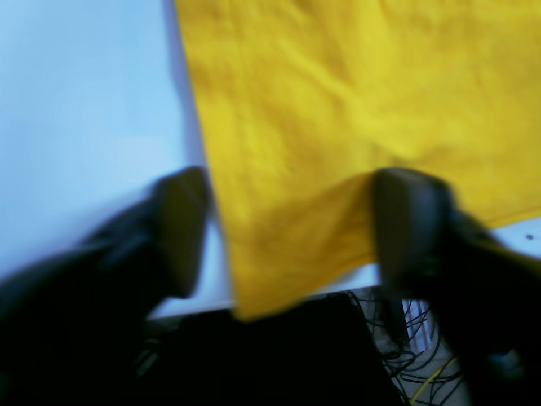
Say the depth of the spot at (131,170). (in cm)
about 11.3 centimeters
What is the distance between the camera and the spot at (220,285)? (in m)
about 0.118 meters
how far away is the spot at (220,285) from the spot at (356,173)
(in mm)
about 66 millimeters
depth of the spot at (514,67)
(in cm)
about 10.7 centimeters
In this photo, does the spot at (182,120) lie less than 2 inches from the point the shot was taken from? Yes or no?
no
